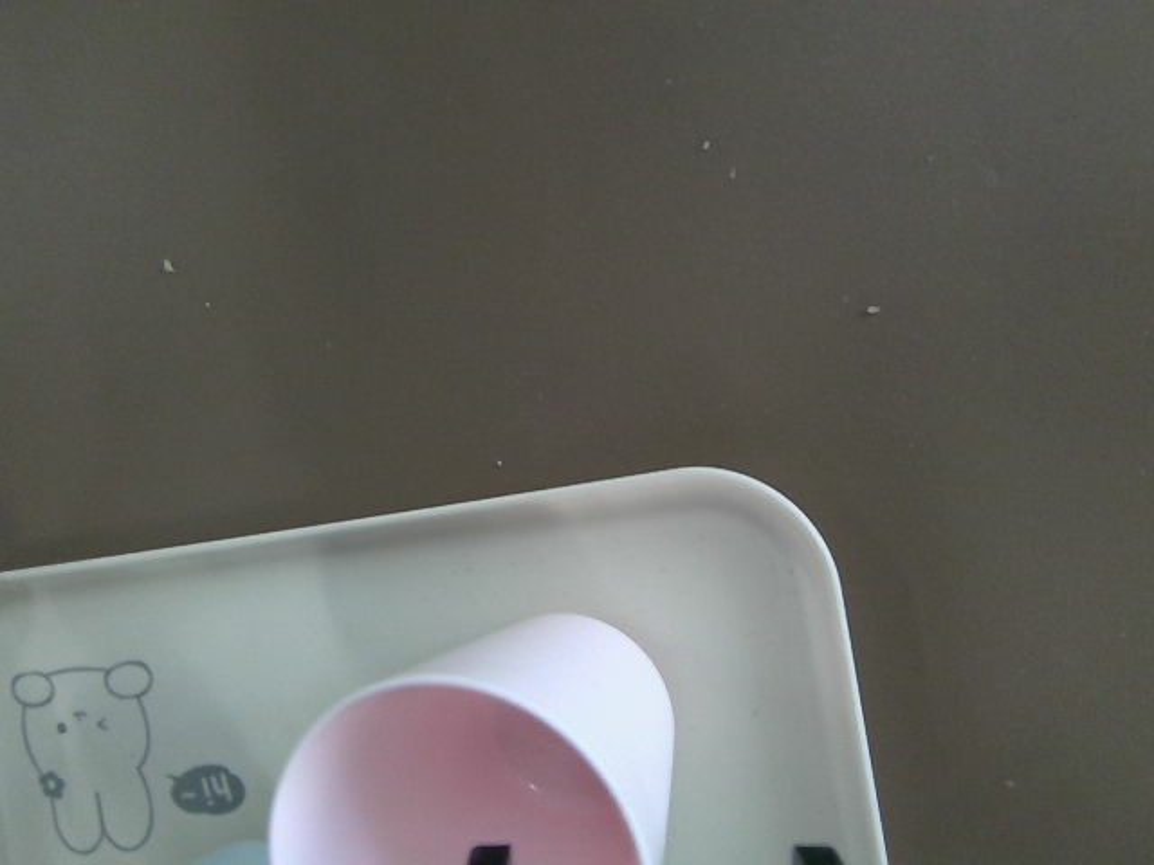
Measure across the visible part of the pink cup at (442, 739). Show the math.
Actual size ≈ 9.2 cm
Endpoints: (303, 739), (671, 739)
Size in pixels = 671 - 303 = 368 px
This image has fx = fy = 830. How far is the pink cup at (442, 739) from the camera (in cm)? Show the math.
Depth = focal length · actual size / size in pixels = 830 · 9.2 / 368 = 20.7 cm
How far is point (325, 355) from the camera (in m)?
0.253
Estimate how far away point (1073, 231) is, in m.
0.199
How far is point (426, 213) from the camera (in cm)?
24.3
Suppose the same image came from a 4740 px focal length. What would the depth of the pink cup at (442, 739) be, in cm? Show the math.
Depth = focal length · actual size / size in pixels = 4740 · 9.2 / 368 = 118.5 cm
